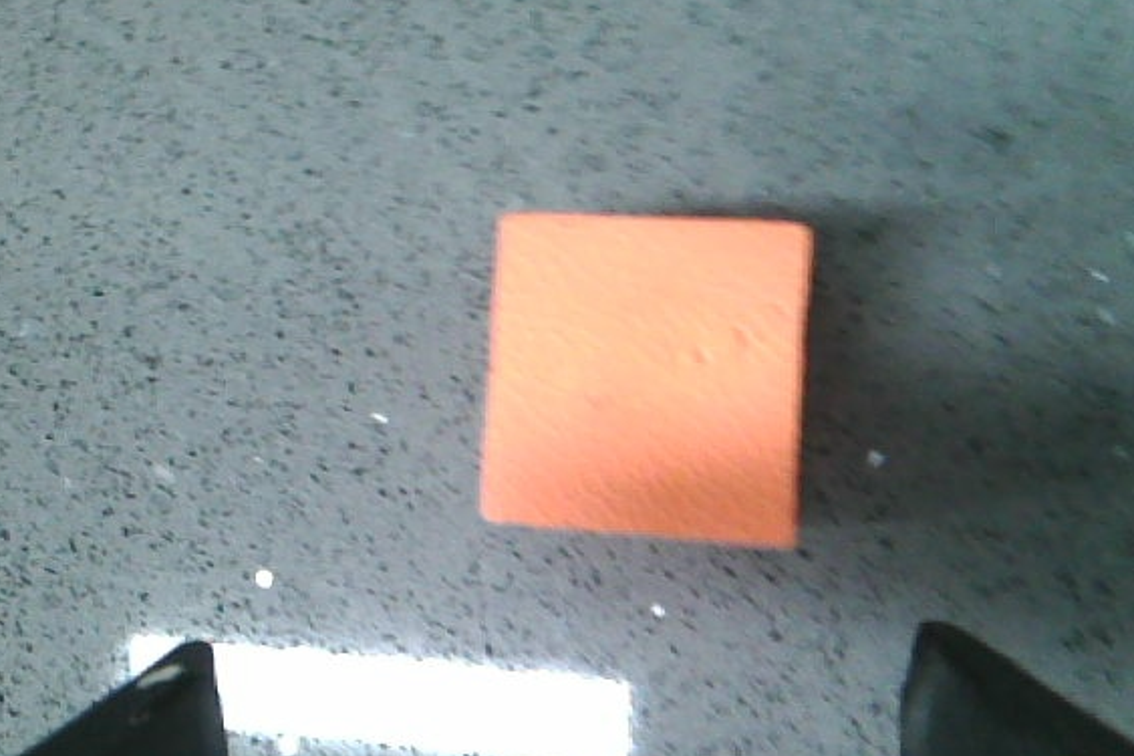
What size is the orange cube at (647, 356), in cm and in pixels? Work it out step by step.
True span: about 6.1 cm
Opposite edges: (638, 533), (655, 219)
Span in pixels = sqrt((655 - 638)^2 + (533 - 219)^2) = 314 px
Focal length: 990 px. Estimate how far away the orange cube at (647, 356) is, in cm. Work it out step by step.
Distance = focal length * true span / span in pixels = 990 * 6.1 / 314 = 19.2 cm
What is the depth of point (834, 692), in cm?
24.0
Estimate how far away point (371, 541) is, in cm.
26.1
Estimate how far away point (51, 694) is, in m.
0.272
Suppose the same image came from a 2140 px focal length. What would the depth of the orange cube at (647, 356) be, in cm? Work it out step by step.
Distance = focal length * true span / span in pixels = 2140 * 6.1 / 314 = 41.6 cm
